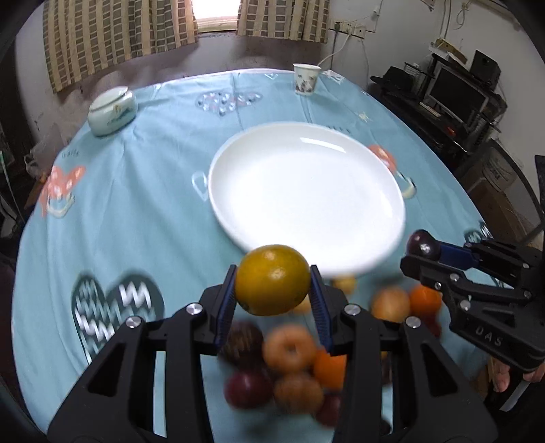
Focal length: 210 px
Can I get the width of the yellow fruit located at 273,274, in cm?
~3.8 centimetres.
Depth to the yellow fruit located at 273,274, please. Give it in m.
~0.096 metres.
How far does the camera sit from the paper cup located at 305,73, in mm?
~437 millimetres.
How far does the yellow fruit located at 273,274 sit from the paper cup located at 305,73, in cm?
~52.6 centimetres.
